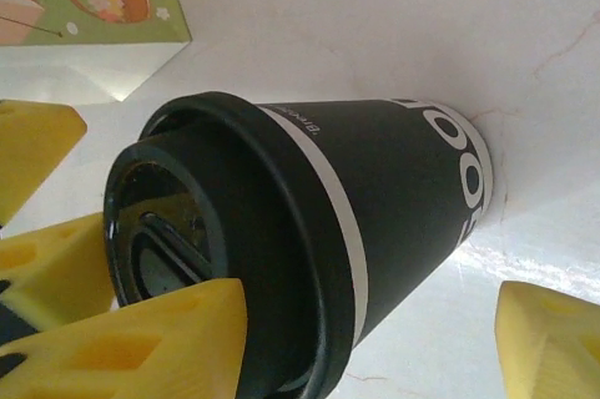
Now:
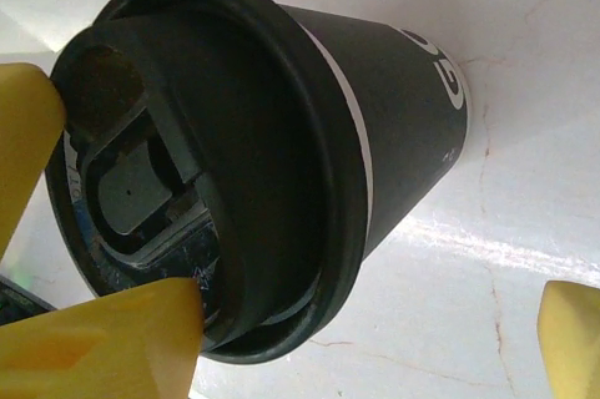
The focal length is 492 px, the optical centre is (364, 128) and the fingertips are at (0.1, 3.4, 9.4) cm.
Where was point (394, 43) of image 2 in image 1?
[392, 118]
